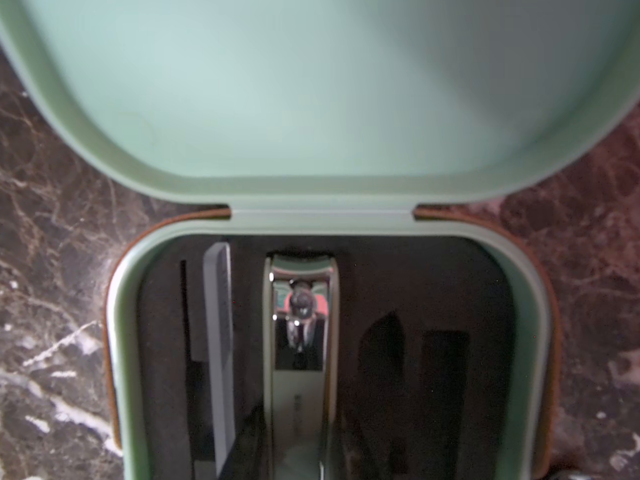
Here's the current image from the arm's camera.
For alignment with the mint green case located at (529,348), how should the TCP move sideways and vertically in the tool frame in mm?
right: 63, then up: 23

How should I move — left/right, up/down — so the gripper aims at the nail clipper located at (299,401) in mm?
right: 1, then up: 16

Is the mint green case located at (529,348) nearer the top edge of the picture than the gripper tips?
yes

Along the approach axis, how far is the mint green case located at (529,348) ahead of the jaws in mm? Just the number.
7

